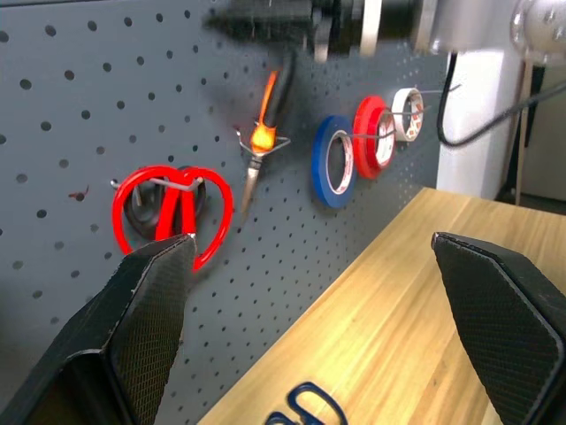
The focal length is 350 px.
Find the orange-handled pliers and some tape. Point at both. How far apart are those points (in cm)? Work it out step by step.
Orange-handled pliers: at (263, 136), depth ~ 30.3 cm
Tape: at (334, 127), depth ~ 40.3 cm
Offset in the image plane ~ 8.3 cm
Depth offset = 40.3 - 30.3 = 10.0 cm
Distance = sqrt(offset in the image plane**2 + depth offset**2) = sqrt(8.3**2 + 10.0**2) = 13.0 cm
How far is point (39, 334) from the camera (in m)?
0.23
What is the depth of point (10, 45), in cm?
18.4
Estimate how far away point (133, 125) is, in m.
0.24
